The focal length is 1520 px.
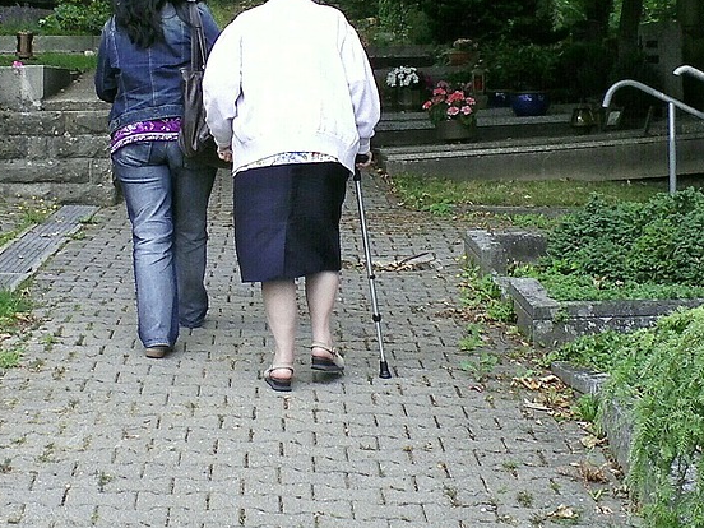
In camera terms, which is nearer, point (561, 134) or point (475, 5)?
point (561, 134)

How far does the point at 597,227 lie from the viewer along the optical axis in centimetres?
918

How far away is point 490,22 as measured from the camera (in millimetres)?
29023

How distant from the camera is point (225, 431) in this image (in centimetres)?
600

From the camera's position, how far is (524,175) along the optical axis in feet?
56.6

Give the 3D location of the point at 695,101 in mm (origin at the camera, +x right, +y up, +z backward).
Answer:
(4830, 2311, -21857)

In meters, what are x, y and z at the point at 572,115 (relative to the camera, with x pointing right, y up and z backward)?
(2.97, 2.02, -20.85)

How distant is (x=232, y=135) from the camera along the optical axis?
6.77 m

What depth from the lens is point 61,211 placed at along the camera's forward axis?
40.1ft

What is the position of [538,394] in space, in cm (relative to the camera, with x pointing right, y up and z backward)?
(80, -56, -678)

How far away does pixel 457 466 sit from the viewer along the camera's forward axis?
5.73 metres

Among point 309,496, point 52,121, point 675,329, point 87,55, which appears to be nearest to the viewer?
point 675,329

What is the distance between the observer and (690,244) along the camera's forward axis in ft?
28.1

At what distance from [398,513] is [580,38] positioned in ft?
74.3

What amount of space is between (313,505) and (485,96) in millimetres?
16669

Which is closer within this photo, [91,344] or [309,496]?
[309,496]

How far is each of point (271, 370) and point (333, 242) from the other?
622mm

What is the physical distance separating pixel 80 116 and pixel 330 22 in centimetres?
709

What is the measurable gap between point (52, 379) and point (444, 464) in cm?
194

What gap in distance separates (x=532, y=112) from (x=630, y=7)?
157 inches

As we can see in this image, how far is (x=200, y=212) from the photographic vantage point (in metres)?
7.49

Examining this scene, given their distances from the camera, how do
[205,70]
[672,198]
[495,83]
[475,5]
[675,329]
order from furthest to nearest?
[475,5] > [495,83] > [672,198] > [205,70] > [675,329]

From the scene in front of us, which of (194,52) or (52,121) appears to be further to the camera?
(52,121)
